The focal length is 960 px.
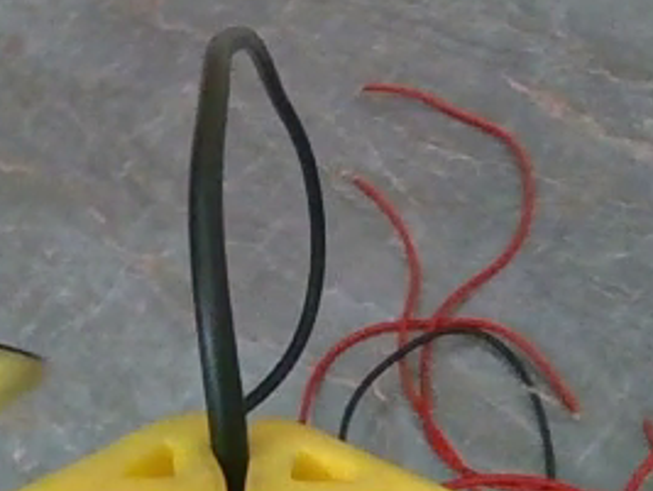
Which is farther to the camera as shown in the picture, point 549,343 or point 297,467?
point 549,343

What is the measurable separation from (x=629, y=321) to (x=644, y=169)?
0.074 meters

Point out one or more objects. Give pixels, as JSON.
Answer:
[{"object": "black cable", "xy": [231, 240]}]

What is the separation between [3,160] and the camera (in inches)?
20.02

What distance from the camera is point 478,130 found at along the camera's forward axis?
46.6 centimetres

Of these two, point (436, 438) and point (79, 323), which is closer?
point (436, 438)

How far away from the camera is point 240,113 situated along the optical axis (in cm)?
49.5

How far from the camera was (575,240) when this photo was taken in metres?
0.431

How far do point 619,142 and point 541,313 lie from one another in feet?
0.307

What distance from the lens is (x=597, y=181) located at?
1.451 ft

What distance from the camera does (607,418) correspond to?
39.4 centimetres

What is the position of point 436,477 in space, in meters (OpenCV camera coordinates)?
(0.042, 0.089, 0.394)

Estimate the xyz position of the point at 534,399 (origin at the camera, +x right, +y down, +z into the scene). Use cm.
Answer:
(8.1, 5.9, 39.4)

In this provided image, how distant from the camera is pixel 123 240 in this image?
47.1cm

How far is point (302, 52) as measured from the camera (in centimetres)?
50.7

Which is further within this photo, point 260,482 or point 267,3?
point 267,3

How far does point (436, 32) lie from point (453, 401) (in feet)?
0.644

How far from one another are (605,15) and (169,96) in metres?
0.230
